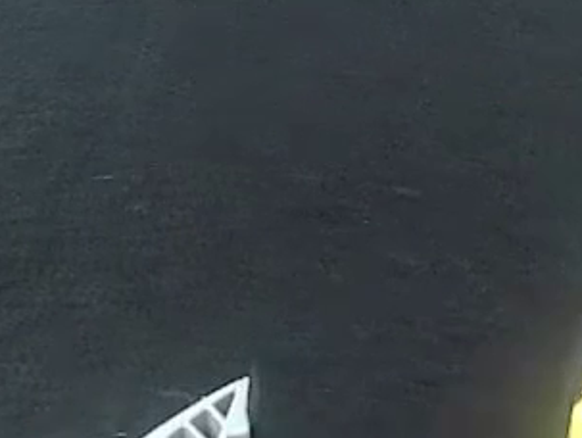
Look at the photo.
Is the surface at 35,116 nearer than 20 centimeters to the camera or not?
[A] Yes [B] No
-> [B] No
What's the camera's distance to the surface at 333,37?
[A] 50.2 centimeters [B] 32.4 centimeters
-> [B] 32.4 centimeters
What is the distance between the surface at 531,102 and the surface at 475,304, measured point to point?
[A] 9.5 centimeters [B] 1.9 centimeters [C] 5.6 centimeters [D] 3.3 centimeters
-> [A] 9.5 centimeters
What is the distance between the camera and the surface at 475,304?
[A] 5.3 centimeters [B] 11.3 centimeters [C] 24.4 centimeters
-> [C] 24.4 centimeters
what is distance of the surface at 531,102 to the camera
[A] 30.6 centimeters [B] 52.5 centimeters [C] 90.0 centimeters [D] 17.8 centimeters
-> [A] 30.6 centimeters
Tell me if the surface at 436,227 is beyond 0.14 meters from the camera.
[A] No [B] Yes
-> [B] Yes
